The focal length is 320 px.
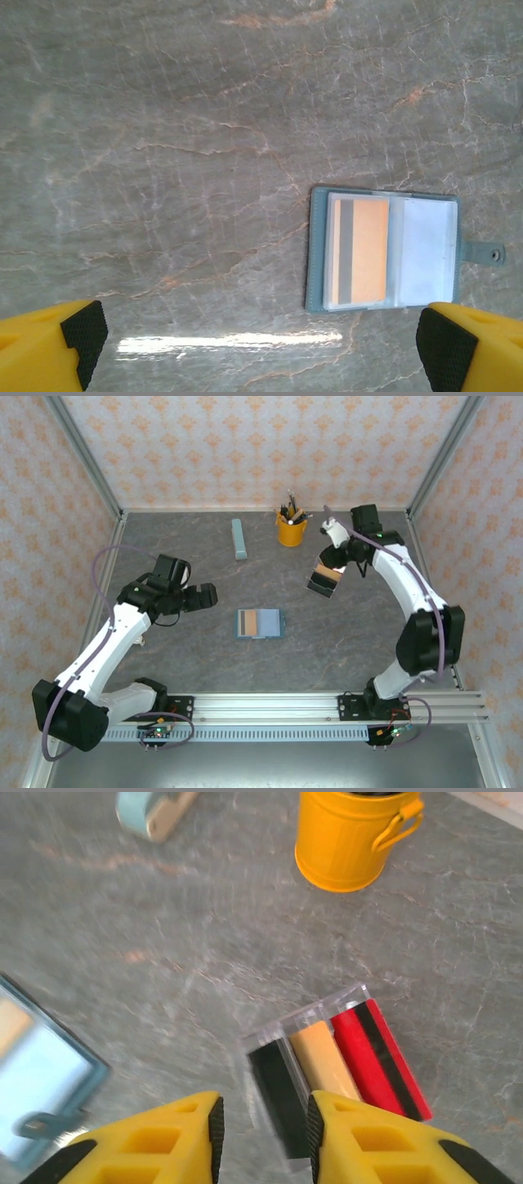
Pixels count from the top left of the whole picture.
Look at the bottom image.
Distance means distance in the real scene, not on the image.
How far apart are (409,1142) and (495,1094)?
266 millimetres

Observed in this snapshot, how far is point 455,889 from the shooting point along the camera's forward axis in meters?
0.313

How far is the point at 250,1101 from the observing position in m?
0.271

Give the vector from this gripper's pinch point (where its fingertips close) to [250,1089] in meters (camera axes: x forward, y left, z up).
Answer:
(0.180, 0.012, -0.054)

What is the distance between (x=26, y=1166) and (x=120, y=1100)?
88 millimetres

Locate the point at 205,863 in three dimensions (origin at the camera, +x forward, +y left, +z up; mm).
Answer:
(333, 63, 127)

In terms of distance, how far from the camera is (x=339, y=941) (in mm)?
304

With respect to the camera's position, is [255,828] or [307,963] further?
[255,828]

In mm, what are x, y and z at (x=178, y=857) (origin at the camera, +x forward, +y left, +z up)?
(336, 91, 135)

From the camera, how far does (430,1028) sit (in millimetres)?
280

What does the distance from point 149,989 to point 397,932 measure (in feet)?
0.795

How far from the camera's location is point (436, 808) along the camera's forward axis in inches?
13.28

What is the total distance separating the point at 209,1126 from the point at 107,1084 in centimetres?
24.7

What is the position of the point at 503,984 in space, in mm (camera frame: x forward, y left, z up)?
(287, -216, 0)

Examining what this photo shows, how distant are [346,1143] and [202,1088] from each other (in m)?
0.233

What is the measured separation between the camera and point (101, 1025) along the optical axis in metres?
0.294

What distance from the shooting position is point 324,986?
0.294 meters

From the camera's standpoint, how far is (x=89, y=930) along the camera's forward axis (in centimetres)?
31.9

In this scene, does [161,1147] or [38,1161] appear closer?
[161,1147]

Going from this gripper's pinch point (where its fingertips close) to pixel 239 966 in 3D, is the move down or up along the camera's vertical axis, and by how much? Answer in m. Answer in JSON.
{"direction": "up", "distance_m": 0.053}

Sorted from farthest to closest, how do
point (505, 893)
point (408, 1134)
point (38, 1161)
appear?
1. point (505, 893)
2. point (38, 1161)
3. point (408, 1134)

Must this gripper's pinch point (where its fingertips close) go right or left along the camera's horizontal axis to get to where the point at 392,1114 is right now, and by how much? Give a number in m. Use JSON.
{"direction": "right", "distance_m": 0.030}

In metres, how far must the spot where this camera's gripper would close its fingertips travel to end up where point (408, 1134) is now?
0.041

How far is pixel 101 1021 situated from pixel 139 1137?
0.258 m

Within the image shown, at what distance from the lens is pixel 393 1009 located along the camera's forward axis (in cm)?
28.6

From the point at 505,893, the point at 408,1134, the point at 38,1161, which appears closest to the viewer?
the point at 408,1134

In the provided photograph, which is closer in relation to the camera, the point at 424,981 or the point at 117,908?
the point at 424,981
